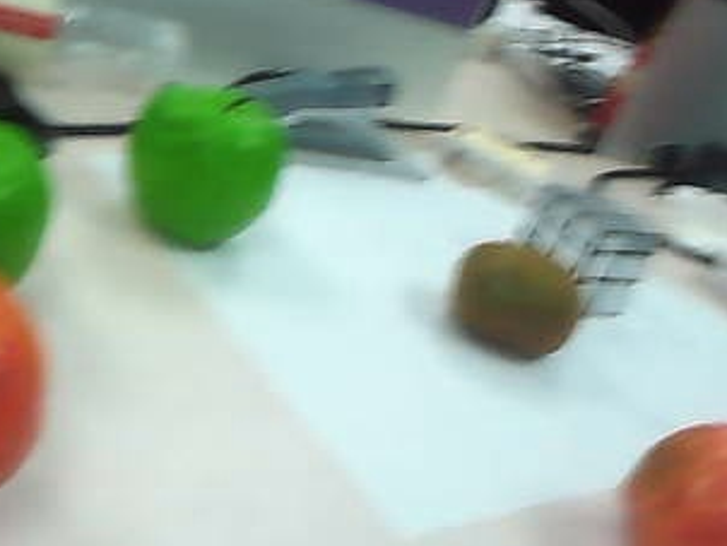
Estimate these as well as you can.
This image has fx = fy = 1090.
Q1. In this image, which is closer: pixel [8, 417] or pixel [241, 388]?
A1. Pixel [8, 417]

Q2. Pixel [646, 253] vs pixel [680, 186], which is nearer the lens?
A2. Pixel [646, 253]

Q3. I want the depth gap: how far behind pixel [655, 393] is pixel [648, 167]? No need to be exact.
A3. 43 cm

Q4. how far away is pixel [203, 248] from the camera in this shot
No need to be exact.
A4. 56 cm

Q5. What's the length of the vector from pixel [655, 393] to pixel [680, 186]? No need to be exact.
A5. 41 cm

